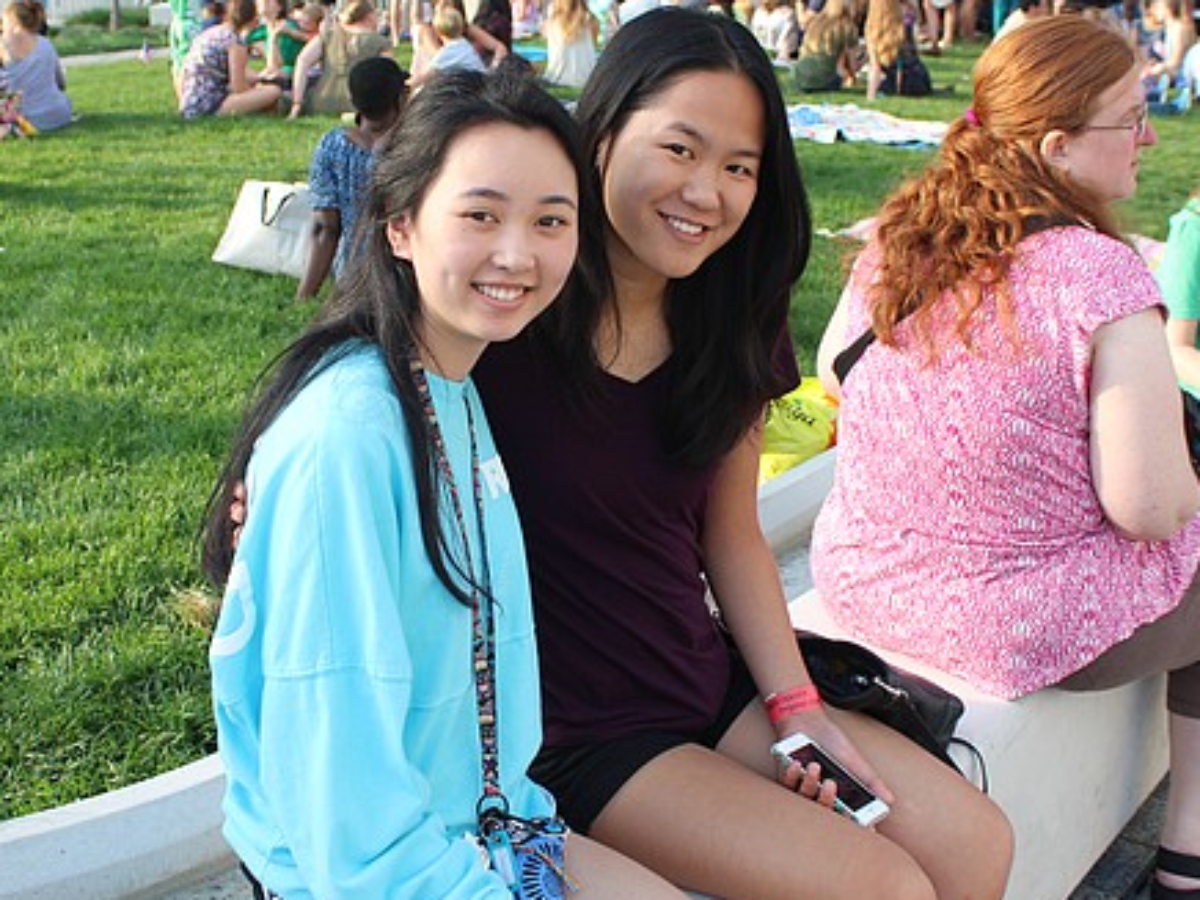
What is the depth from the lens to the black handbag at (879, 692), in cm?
279.3
